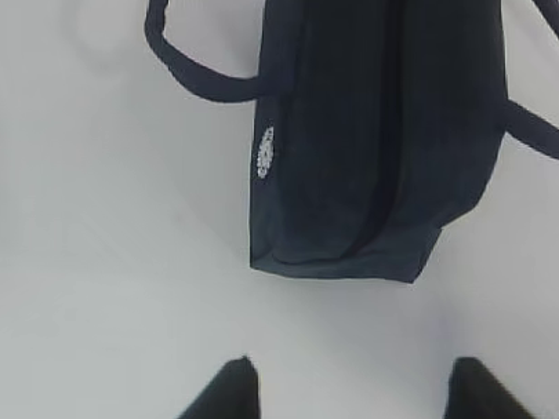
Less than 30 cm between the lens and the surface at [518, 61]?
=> no
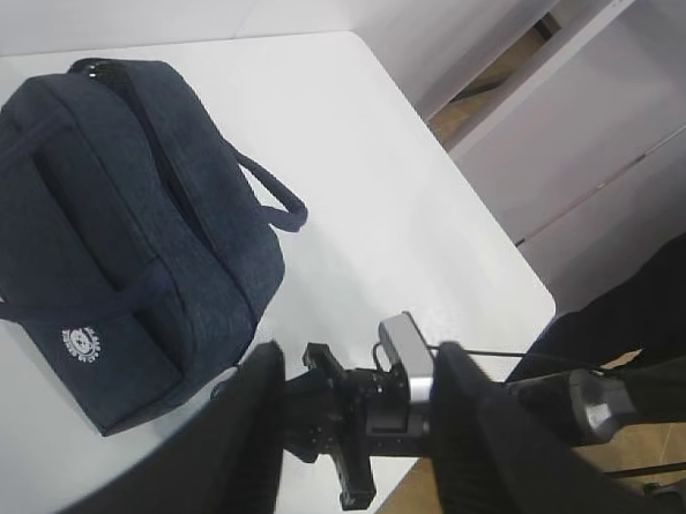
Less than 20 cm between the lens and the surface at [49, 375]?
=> no
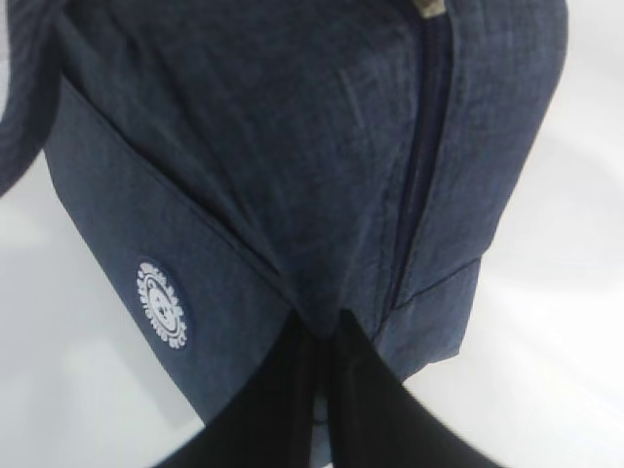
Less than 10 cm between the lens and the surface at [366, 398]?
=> yes
